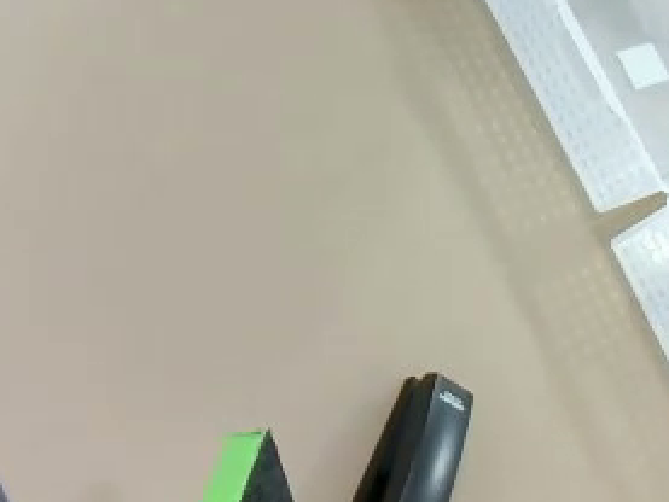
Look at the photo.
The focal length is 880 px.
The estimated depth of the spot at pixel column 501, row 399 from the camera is 0.529 m.
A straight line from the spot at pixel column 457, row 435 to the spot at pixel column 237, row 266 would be 0.150 m long.
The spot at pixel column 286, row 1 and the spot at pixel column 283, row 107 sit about 0.077 m from each other.
